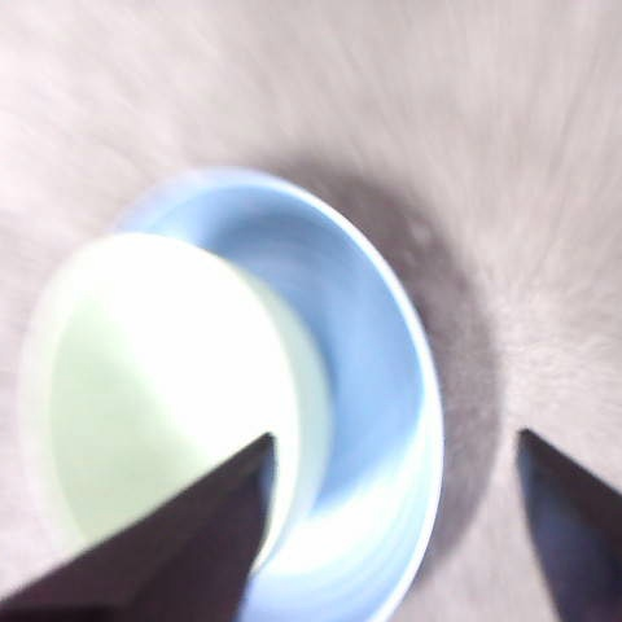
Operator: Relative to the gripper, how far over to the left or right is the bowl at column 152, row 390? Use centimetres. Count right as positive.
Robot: -11.0
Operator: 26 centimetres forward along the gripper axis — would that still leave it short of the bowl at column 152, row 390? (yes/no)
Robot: No.
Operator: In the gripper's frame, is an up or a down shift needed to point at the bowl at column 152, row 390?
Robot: down
